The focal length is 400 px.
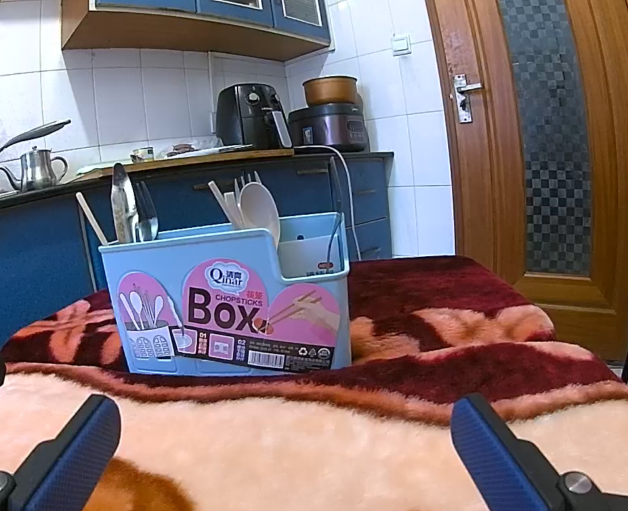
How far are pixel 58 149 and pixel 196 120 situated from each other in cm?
57.7

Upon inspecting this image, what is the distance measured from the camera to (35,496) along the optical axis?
0.180 feet

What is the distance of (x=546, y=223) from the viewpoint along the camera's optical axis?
1.244m

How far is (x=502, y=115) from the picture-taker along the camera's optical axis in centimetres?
123.3

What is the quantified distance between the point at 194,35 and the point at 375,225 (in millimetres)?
1014

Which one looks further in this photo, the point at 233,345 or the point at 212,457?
the point at 233,345

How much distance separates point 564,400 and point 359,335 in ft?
0.600

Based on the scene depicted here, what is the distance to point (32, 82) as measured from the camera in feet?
3.242

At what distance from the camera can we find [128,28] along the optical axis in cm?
106.4

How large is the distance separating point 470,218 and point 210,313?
129.6 cm

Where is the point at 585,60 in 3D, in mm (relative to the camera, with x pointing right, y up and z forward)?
(929, 672, 1016)

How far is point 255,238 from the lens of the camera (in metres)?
0.264

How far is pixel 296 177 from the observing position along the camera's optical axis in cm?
123.1

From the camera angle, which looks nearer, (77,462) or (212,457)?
(77,462)

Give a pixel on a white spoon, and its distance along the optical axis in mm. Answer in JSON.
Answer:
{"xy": [260, 211], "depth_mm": 314}

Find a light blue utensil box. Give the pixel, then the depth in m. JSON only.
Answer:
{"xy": [233, 299], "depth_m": 0.273}

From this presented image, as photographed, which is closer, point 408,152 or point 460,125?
point 460,125

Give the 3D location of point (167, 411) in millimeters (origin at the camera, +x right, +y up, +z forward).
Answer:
(-93, -100, 232)

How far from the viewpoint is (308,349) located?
281 millimetres
